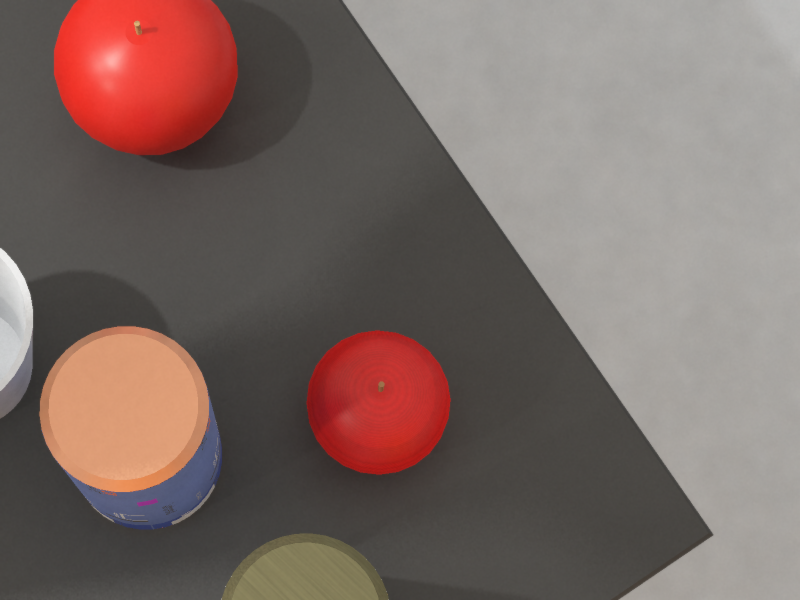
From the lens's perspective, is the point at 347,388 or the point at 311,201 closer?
the point at 347,388

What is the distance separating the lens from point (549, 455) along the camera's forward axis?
882 millimetres

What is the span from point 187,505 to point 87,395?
0.099m

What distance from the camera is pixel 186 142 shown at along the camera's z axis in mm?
873

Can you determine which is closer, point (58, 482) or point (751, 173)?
point (58, 482)

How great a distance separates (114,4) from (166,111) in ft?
0.170

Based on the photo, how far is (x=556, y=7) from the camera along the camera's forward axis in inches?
66.17

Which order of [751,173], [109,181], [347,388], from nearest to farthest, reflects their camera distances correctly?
1. [347,388]
2. [109,181]
3. [751,173]

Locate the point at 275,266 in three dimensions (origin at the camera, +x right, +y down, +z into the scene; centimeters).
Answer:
(-5.8, -1.5, 89.8)

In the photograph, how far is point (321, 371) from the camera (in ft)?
2.760

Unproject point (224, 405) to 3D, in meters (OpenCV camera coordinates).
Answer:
(-0.080, 0.048, 0.881)

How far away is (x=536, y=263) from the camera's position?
5.328ft

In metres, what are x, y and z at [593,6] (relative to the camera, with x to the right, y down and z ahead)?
(0.168, -0.254, 1.682)

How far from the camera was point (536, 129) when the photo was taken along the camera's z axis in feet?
5.422

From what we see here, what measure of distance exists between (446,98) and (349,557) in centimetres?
95.2

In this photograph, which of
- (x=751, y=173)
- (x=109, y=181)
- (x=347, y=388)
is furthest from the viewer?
(x=751, y=173)

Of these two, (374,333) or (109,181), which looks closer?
(374,333)

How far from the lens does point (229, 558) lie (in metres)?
0.864

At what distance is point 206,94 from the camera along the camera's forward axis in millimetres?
855

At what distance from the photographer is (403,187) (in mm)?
910

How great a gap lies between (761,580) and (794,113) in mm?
402

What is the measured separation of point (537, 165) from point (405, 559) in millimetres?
819

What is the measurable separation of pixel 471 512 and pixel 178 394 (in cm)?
17.6
